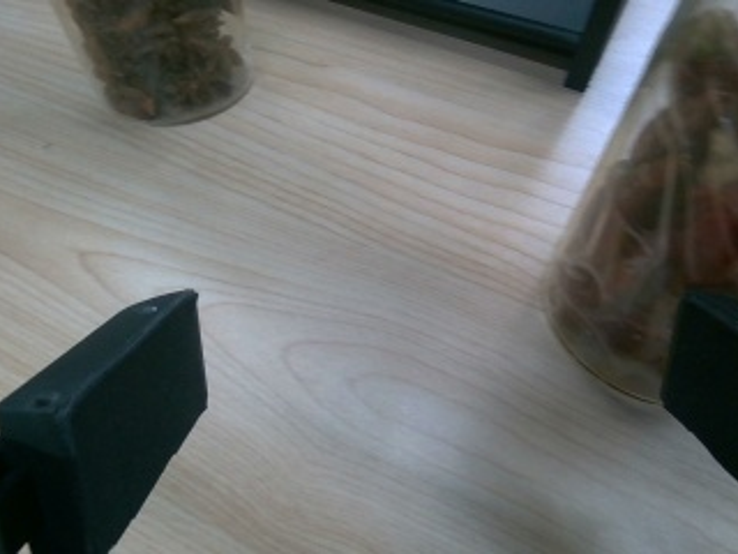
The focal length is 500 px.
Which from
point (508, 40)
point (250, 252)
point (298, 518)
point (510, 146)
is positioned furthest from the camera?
point (508, 40)

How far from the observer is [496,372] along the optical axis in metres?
0.140

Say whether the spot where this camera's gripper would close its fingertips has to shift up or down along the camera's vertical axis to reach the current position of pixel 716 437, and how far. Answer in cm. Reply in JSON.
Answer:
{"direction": "down", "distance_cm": 1.9}

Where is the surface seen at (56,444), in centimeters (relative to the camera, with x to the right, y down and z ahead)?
(-3.5, 1.9, 5.8)

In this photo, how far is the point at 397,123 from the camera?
0.664ft

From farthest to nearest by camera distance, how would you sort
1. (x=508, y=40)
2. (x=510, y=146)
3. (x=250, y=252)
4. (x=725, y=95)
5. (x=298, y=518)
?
1. (x=508, y=40)
2. (x=510, y=146)
3. (x=250, y=252)
4. (x=298, y=518)
5. (x=725, y=95)

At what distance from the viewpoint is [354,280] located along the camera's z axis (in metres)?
0.158

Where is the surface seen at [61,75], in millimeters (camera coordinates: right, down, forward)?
(-132, -87, 219)

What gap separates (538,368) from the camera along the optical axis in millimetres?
140

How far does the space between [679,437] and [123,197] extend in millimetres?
189

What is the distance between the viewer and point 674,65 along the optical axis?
0.289 feet

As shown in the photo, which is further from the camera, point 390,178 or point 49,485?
point 390,178

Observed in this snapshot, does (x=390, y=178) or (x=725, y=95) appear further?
(x=390, y=178)

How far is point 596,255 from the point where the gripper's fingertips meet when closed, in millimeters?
43

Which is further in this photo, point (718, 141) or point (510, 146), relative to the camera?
point (510, 146)

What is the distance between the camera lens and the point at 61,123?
0.201 meters

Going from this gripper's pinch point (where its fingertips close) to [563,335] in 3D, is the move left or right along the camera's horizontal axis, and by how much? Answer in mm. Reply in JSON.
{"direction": "right", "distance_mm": 42}

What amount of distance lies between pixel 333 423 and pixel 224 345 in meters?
0.039

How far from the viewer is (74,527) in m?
0.060

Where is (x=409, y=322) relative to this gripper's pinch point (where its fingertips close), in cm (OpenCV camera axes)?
(-0.2, 0.7, 3.8)

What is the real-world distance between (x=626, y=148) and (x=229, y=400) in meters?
0.114

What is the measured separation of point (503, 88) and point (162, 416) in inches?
7.74

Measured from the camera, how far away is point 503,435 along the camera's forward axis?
0.130 meters

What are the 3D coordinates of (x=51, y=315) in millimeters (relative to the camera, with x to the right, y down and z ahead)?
(-93, 11, 151)

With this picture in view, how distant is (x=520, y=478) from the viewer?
12.3 cm

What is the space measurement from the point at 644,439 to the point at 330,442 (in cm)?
8.2
